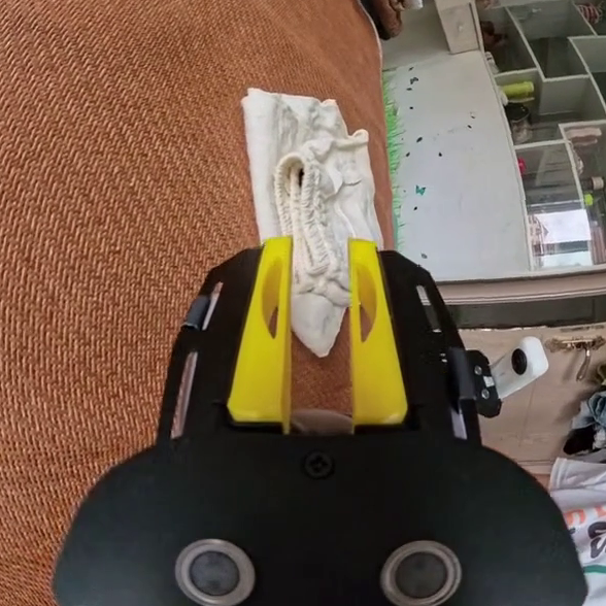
- Find the distance between the spot at (416, 248) and the camera. Reply in plain English.
- The distance between the lens and the spot at (416, 248) is 252.6 centimeters.
- Less than 96 centimeters between the lens and the spot at (242, 75)?
- yes
- Depth of the spot at (314, 334) from the viewer? Reply in plain English.
- The spot at (314, 334) sits 48.8 centimeters from the camera.
- Estimate how far from the lens the spot at (250, 162) is. Reply in plain English.
- The spot at (250, 162) has a depth from the camera of 41.3 centimeters.
- Next, the distance between the spot at (314, 334) and the spot at (242, 75). Reply in plain English.
- The direct distance between the spot at (314, 334) and the spot at (242, 75) works out to 46.2 centimeters.
